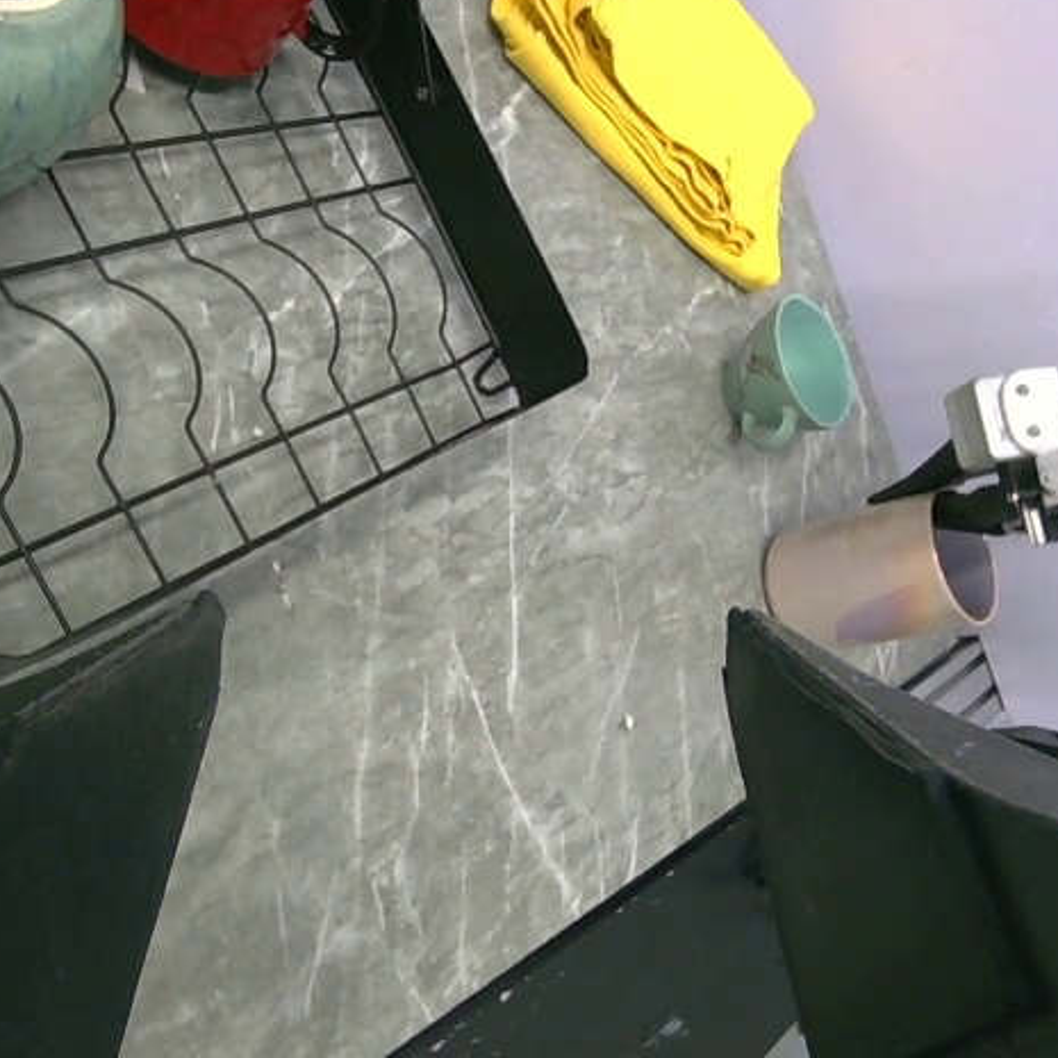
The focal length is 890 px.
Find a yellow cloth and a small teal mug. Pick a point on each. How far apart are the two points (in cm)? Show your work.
Yellow cloth: pixel (649, 55), depth ≈ 60.5 cm
Small teal mug: pixel (790, 376), depth ≈ 61.8 cm
Gap in the image plane ≈ 23.9 cm
Depth gap = 61.8 - 60.5 = 1.3 cm
Total distance = √(gap in the image plane² + depth gap²) = √(23.9² + 1.3²) = 23.9 cm
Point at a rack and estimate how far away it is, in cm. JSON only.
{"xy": [274, 290], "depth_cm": 39.6}
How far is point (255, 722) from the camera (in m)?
0.344
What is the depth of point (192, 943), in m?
0.310
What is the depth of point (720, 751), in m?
0.521
